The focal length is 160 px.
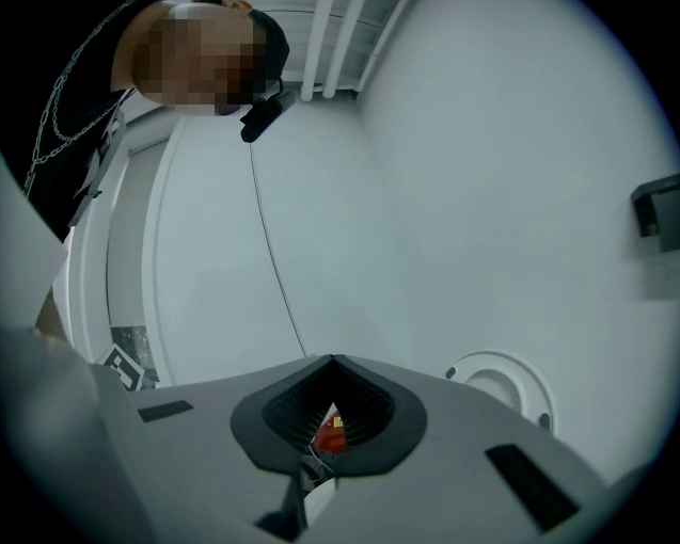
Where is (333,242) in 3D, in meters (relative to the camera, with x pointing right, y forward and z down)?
(-0.034, 0.843, -0.155)

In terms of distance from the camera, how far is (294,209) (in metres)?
0.813

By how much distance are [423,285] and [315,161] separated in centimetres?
94.7

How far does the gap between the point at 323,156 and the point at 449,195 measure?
760 millimetres

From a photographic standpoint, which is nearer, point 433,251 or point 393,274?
point 433,251

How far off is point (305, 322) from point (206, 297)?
0.525 meters

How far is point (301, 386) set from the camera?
72 millimetres

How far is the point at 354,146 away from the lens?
37.18 inches

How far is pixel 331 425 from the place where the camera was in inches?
20.07

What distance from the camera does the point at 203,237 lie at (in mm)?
688

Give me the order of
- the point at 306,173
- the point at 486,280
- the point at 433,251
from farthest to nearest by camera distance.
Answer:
the point at 306,173 > the point at 433,251 > the point at 486,280

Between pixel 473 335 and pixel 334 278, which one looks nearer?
pixel 473 335

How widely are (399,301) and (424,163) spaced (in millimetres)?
747

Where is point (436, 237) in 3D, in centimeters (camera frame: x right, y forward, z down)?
(44.6, 68.0, -16.2)

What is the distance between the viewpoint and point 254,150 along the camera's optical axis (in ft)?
2.592

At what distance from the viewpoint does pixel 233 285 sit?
2.318ft

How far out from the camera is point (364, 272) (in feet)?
2.838

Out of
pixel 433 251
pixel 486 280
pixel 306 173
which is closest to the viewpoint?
pixel 486 280

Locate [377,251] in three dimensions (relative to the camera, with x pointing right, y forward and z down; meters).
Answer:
(0.211, 0.894, -0.118)

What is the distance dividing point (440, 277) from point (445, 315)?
175 millimetres

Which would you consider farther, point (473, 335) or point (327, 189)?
point (327, 189)

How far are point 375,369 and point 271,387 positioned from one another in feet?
0.186

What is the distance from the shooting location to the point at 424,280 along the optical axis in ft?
2.536
